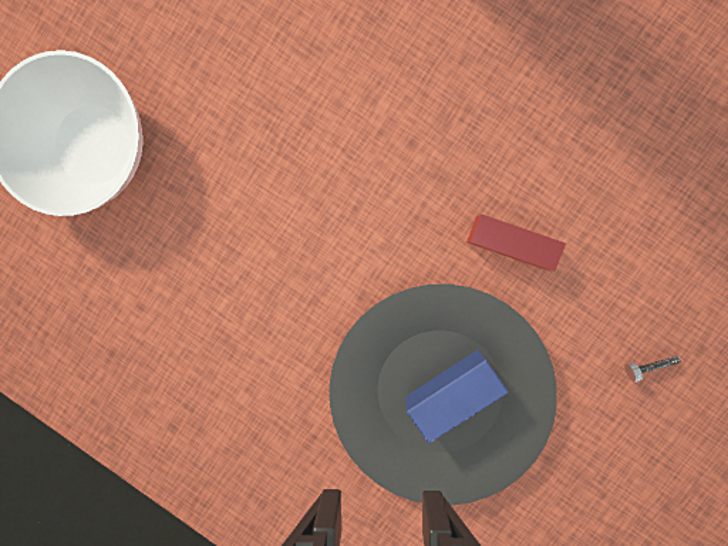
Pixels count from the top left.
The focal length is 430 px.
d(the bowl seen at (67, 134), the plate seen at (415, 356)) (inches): 13.4
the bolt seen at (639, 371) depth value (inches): 12.6
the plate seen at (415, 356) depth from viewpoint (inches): 13.5
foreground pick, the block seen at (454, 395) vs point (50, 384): block seen at (454, 395)
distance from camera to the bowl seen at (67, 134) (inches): 13.9
